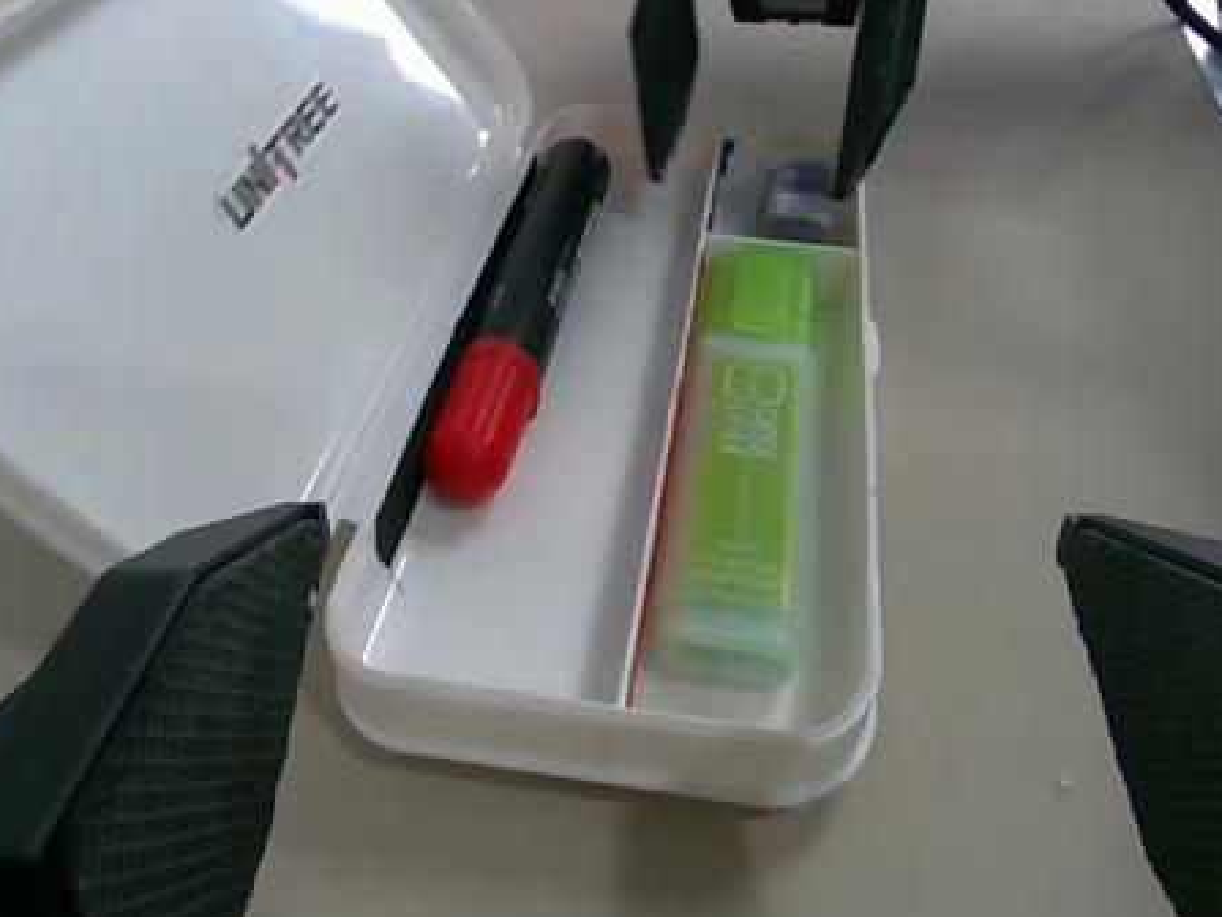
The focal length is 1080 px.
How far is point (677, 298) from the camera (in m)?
0.25
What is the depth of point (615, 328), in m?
0.24
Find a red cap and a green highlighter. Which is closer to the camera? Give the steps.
Red cap: pixel (495, 394), depth ≈ 20.8 cm
Green highlighter: pixel (729, 577), depth ≈ 17.9 cm
Compare the depths: 17.9 < 20.8
Answer: green highlighter
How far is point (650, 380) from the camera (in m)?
0.23
